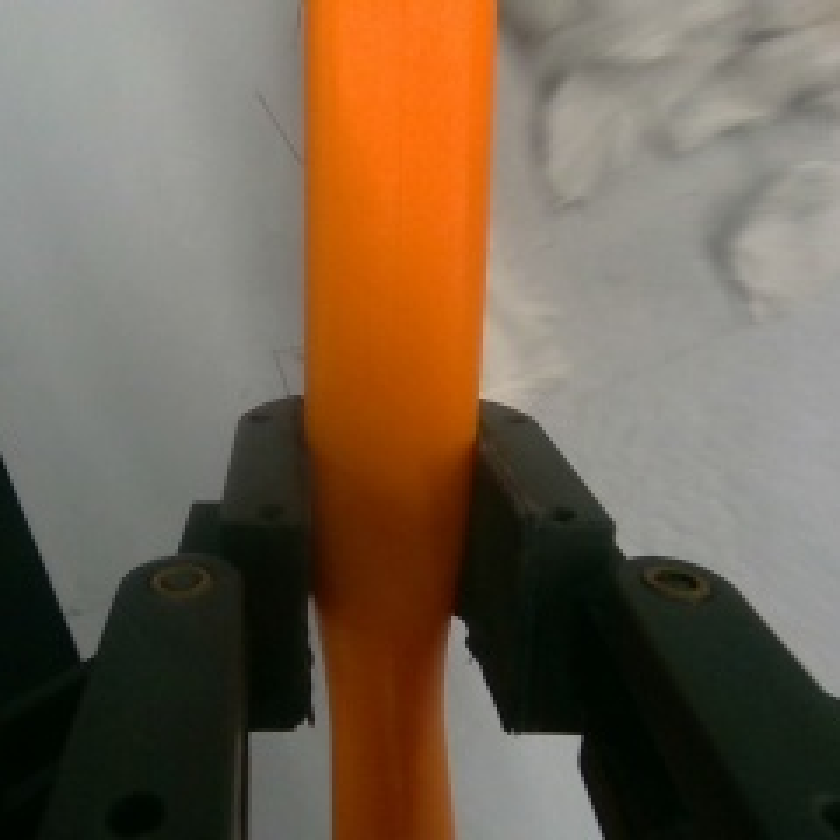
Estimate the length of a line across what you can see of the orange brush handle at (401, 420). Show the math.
Actual span ≈ 2.0 cm
Opposite edges: (309, 420), (474, 420)
Span in pixels = 474 − 309 = 165 px
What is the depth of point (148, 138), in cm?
18.4
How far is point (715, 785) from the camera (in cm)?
5.1
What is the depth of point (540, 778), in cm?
16.6
